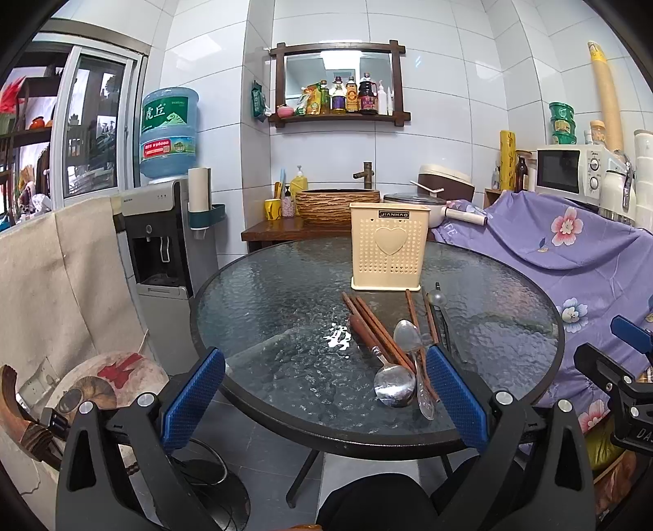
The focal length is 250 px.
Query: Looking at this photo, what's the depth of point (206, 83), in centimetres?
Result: 80.3 cm
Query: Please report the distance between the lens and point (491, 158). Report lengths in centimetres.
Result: 116.0 cm
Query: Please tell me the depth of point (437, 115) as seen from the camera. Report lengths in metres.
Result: 1.118 m
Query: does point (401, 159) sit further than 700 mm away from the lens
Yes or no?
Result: yes
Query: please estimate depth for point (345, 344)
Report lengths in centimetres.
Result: 31.9 cm
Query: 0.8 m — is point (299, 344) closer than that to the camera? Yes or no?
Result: yes
